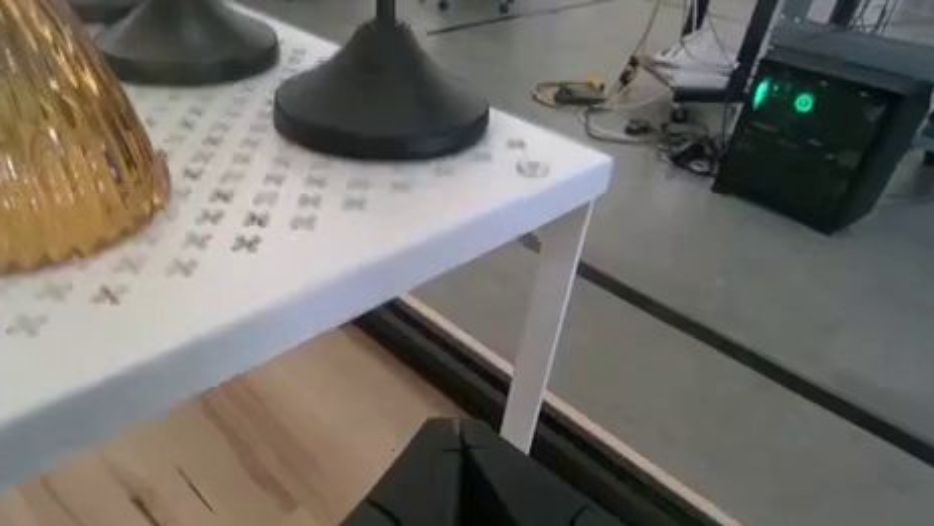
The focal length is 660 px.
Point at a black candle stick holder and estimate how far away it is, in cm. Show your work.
Position in the image: (375, 107)
Opposite edges: (300, 141), (428, 55)
Size in pixels = √((428 − 300)² + (141 − 55)²) = 154 px
Physical size ≈ 4.7 cm
Distance = focal length × physical size / size in pixels = 660 × 4.7 / 154 = 20.1 cm
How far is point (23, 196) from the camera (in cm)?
13.4
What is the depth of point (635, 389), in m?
1.57
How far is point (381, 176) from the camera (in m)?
0.18
